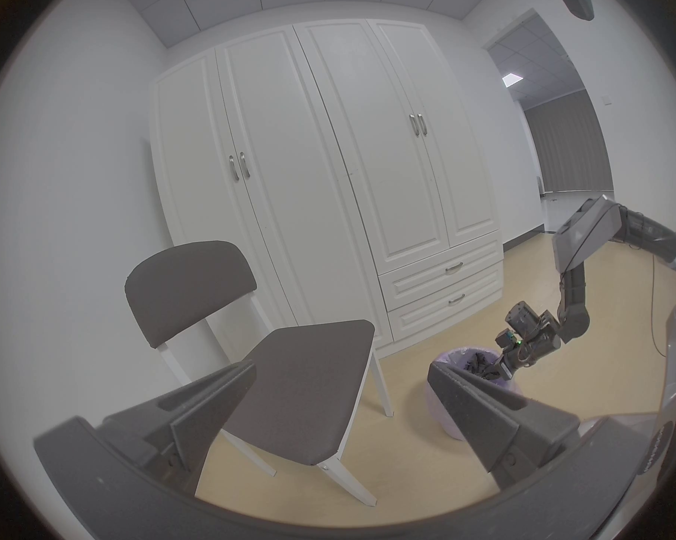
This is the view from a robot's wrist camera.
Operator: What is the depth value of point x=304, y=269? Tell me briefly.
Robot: Depth: 78.0 centimetres.
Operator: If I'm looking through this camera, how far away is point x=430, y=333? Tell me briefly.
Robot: Looks like 95.1 centimetres.
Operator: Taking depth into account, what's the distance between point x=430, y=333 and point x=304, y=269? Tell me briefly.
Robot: 74.3 centimetres
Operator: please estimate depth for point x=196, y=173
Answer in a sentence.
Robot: That's 63.0 centimetres.
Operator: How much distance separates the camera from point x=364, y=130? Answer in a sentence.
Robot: The depth is 69.3 centimetres.
